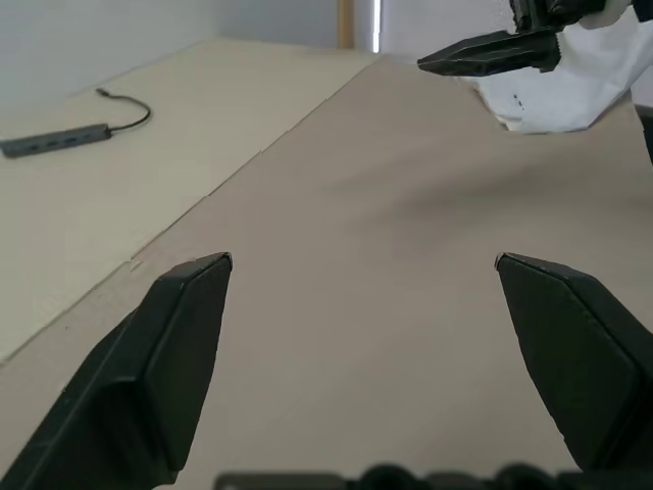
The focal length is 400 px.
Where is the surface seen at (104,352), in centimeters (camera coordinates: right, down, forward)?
(-3.5, 1.7, 6.3)

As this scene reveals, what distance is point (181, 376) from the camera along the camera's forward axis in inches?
2.73

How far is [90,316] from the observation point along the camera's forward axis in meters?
0.29

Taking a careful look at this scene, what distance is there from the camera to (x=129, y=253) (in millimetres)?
339

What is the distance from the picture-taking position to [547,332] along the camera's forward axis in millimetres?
82

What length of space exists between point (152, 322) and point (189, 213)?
1.094ft

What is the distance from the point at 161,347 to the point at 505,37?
0.30 m

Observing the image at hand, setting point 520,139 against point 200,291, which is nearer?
point 200,291

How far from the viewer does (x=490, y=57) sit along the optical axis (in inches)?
10.59

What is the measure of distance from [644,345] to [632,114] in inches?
22.91

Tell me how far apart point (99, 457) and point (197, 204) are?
0.35 metres

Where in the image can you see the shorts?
[571,87]

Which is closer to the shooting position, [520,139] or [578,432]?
[578,432]

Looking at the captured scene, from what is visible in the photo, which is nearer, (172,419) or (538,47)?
(172,419)

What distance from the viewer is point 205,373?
81mm

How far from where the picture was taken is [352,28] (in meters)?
0.81

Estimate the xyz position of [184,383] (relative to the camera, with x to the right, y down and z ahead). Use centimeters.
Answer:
(-2.5, 2.4, 7.0)

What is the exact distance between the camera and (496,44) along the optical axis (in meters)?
0.27
